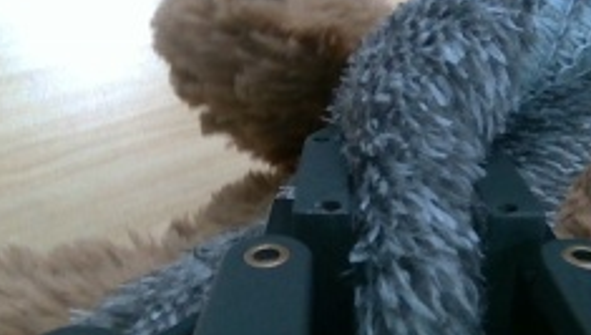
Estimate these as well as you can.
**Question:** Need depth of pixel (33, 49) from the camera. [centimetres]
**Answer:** It's about 27.6 centimetres away.

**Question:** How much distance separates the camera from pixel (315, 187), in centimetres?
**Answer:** About 8.8 centimetres.

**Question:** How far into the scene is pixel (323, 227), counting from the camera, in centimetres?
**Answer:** It's 8.2 centimetres away.

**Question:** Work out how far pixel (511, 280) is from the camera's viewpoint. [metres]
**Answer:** The camera is 0.079 metres from pixel (511, 280).

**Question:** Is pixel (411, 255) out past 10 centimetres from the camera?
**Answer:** no

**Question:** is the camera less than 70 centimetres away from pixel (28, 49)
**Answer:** yes

